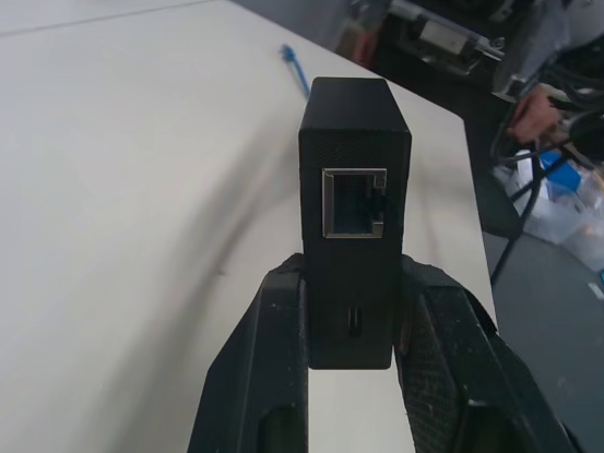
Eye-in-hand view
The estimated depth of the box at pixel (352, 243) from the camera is 8.4 cm.
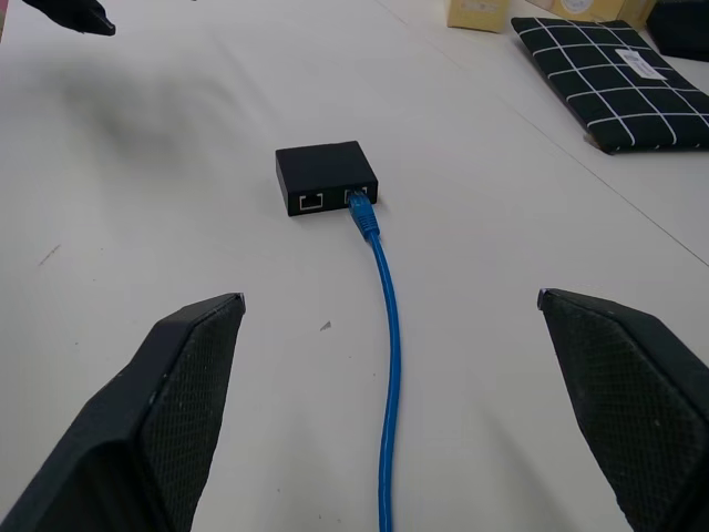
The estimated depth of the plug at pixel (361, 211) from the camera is 26.4 cm.
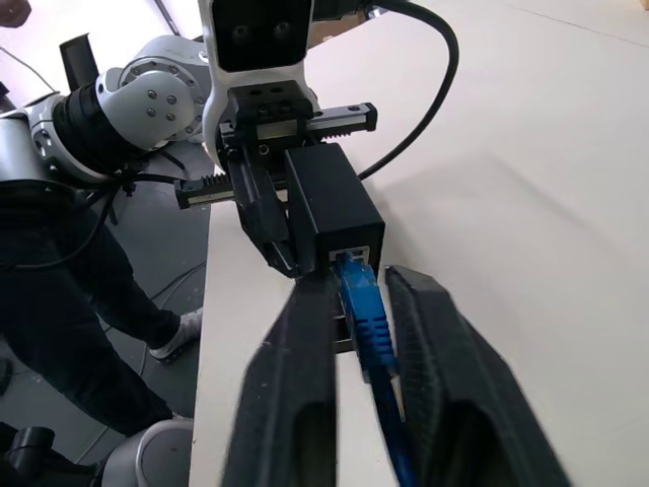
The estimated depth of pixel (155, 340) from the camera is 102.0 cm.
